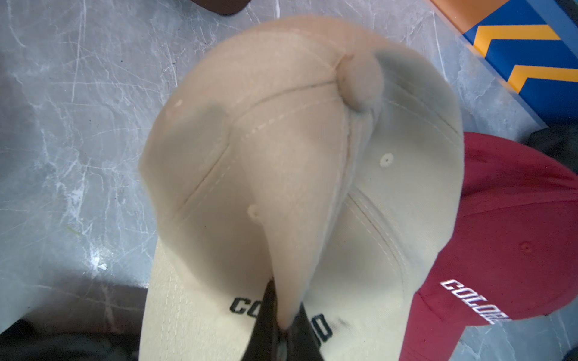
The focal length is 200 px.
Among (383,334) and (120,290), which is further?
(120,290)

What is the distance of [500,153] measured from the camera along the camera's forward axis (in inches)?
7.71

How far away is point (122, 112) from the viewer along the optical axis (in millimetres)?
212

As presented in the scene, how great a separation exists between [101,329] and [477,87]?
0.549 m

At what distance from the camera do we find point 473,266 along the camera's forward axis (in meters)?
0.175

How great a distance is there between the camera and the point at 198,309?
5.01 inches

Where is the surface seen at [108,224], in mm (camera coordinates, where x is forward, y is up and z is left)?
(203, -45, 175)

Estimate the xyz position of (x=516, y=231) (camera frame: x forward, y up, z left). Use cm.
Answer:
(16.6, -4.2, -19.2)

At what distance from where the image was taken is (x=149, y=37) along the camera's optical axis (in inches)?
8.74

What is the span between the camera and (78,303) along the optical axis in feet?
0.634

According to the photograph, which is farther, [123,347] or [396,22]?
[396,22]

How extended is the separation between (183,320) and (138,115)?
0.192 m

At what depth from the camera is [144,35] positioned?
221 millimetres

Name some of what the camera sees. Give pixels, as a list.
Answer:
- beige cap (281,156)

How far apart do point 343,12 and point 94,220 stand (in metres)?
0.370

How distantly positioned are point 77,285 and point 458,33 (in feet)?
1.873

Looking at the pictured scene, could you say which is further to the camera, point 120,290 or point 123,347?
point 120,290

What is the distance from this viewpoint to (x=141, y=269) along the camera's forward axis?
0.674ft
